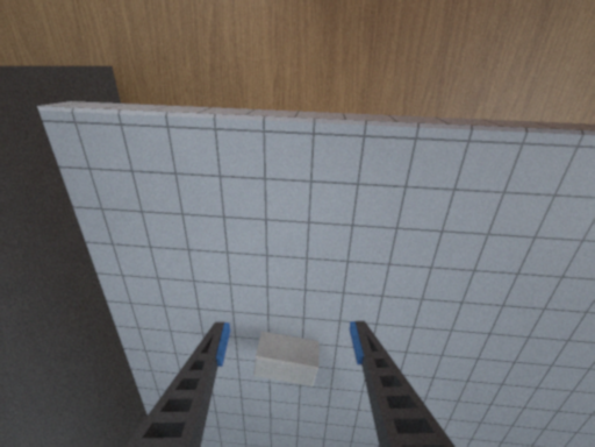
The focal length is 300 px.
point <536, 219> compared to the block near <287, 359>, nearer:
Point <536, 219>.
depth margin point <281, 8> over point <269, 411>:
35.5 centimetres.
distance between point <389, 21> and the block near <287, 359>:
71.6 centimetres.
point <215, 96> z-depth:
74.7 centimetres.
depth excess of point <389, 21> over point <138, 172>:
45.8 centimetres.
